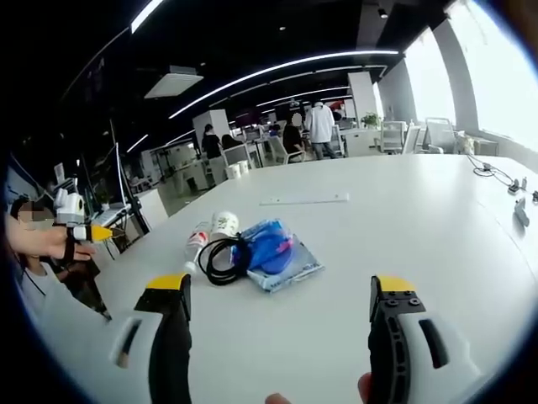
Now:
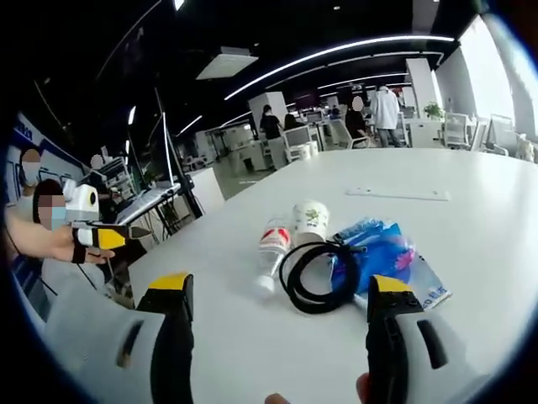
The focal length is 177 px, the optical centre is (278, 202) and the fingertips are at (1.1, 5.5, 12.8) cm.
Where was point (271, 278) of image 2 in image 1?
[193, 263]
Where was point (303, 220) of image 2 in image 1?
[216, 225]
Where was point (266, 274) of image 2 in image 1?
[190, 261]
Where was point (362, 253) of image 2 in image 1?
[255, 243]
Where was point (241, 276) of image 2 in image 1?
[172, 267]
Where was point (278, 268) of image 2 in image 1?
[198, 257]
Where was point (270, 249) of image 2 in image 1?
[193, 245]
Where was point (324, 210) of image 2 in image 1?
[233, 217]
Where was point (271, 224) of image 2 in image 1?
[196, 229]
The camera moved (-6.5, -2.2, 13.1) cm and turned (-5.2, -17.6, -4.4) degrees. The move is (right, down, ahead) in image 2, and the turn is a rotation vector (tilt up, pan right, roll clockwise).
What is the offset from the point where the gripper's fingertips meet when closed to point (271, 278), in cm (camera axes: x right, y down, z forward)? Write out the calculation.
In image 1: (193, 263)
Lens distortion: too large to triangulate
Depth ≈ 22.6 cm
Right of the camera ≈ -1.0 cm
Down from the camera ≈ 10.3 cm
Offset = (right, down, depth) - fingertips = (-1.0, 10.3, 22.6) - (1.1, 5.5, 12.8) = (-2.1, 4.8, 9.8) cm
Between the fingers? no
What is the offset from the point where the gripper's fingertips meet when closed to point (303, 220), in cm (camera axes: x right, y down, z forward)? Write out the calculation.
In image 1: (216, 225)
Lens distortion: too large to triangulate
Depth ≈ 29.9 cm
Right of the camera = (x - centre x) * depth / focal length = (303 - 278) * 29.9 / 177 = 4.2 cm
Down from the camera = (y - centre y) * depth / focal length = (220 - 202) * 29.9 / 177 = 3.0 cm
Offset = (right, down, depth) - fingertips = (4.2, 3.0, 29.9) - (1.1, 5.5, 12.8) = (3.1, -2.5, 17.1) cm
Between the fingers? no
